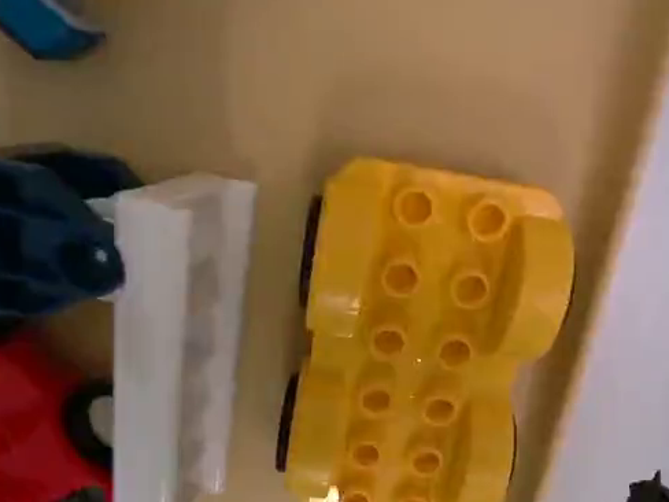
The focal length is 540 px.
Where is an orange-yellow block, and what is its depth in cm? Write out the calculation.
Pixel: (444, 268)
Endpoints: (307, 327), (522, 360)
Size in pixels = sqrt((522 - 307)^2 + (360 - 327)^2) = 218 px
Actual size ≈ 5.2 cm
Distance = focal length * actual size / size in pixels = 540 * 5.2 / 218 = 12.9 cm
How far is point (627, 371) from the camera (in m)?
0.161
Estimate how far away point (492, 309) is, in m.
0.125
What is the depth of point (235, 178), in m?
0.137
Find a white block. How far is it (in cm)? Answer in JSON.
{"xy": [183, 229], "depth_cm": 10.5}
